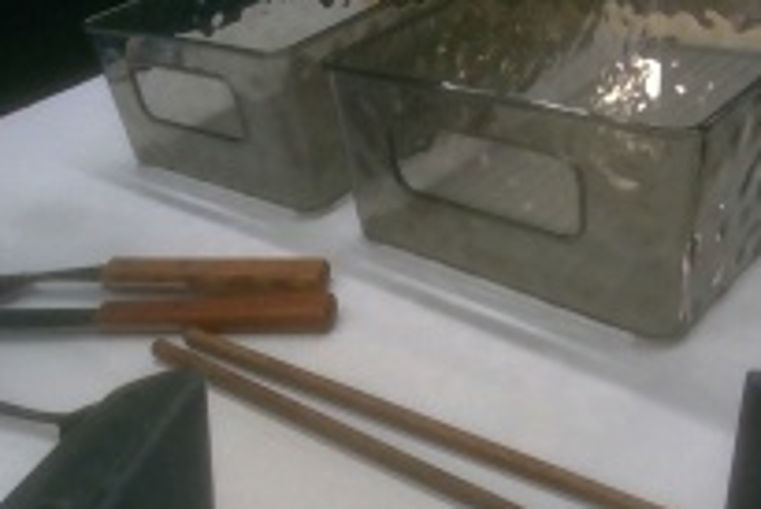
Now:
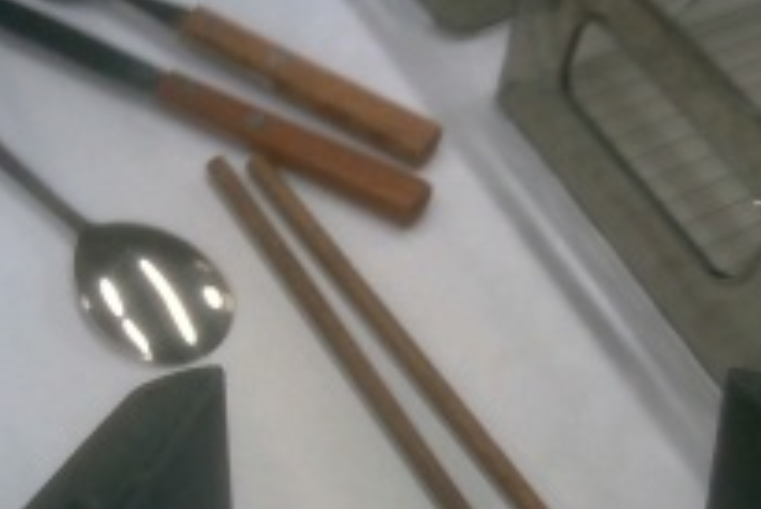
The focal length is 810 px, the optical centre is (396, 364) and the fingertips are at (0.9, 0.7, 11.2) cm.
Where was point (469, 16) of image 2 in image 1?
[322, 198]
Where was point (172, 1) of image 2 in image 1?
[90, 266]
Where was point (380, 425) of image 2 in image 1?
[357, 457]
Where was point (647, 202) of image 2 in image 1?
[505, 225]
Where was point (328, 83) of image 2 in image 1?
[227, 265]
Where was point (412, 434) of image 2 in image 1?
[387, 449]
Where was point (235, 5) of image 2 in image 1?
[141, 252]
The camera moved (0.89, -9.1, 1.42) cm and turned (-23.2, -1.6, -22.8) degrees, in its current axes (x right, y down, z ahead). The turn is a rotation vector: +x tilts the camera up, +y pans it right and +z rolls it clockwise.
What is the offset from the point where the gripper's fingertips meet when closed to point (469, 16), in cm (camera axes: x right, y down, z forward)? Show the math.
In image 1: (322, 198)
Lens distortion: small
With the camera's turn undone = (322, 198) rotated by (23.2, 1.6, 22.8) degrees = (490, -204)
Parallax in y = -204 - 16 = -220 px
Pixels from centre = -204 - 364 = -568 px
Depth = (focal length · move down - pixels from centre · move ahead) / parallax = (810 · (-9.1) - (-568) · 1.42) / (-220) = (-7371 - (-806.56)) / (-220) = -6564.44 / (-220) = 29.8 cm
Right of the camera = (x - centre x) · depth / focal length = (469 - 396) · 29.8 / 810 = 2.7 cm
Down from the camera = (y - centre y) · depth / focal length = (16 - 364) · 29.8 / 810 = -12.8 cm
From the fingertips = (right, down, depth) - fingertips = (2.7, -12.8, 29.8) - (0.9, 0.7, 11.2) = (1.8, -13.5, 18.6) cm
Is that point where the fingertips would close? no
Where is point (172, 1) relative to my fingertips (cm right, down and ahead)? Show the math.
In image 1: (90, 266)
Lens distortion: small
With the camera's turn undone = (90, 266) rotated by (23.2, 1.6, 22.8) degrees = (207, -229)
Parallax in y = -229 - 1 = -230 px
Pixels from centre = -229 - 364 = -593 px
Depth = (focal length · move down - pixels from centre · move ahead) / parallax = (810 · (-9.1) - (-593) · 1.42) / (-230) = (-7371 - (-842.06)) / (-230) = -6528.94 / (-230) = 28.4 cm
Right of the camera = (x - centre x) · depth / focal length = (172 - 396) · 28.4 / 810 = -7.9 cm
Down from the camera = (y - centre y) · depth / focal length = (1 - 364) · 28.4 / 810 = -12.7 cm
From the fingertips = (right, down, depth) - fingertips = (-7.9, -12.7, 28.4) - (0.9, 0.7, 11.2) = (-8.8, -13.4, 17.2) cm
Is that point where the fingertips would close? no
